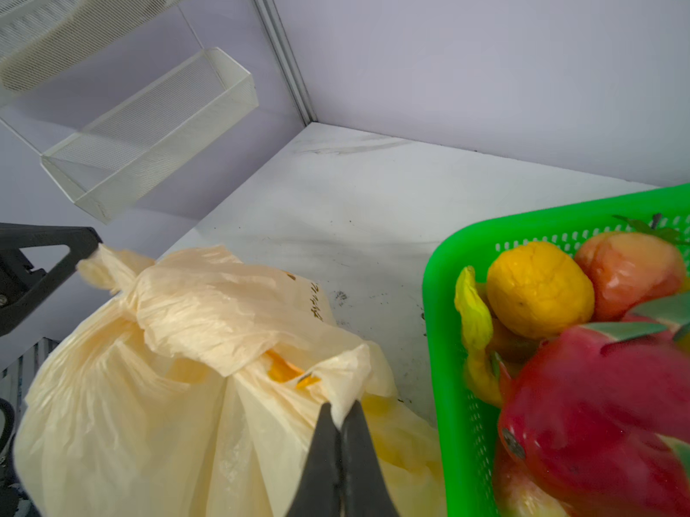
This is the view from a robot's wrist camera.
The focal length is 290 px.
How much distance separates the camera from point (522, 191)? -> It's roughly 0.392m from the lens.
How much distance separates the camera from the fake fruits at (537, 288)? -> It's roughly 0.198m from the lens.
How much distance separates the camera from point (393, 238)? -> It's roughly 0.419m from the lens.
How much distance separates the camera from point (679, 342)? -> It's roughly 0.165m from the lens.
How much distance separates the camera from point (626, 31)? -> It's roughly 0.285m from the lens.
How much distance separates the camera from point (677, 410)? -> It's roughly 0.133m from the lens.
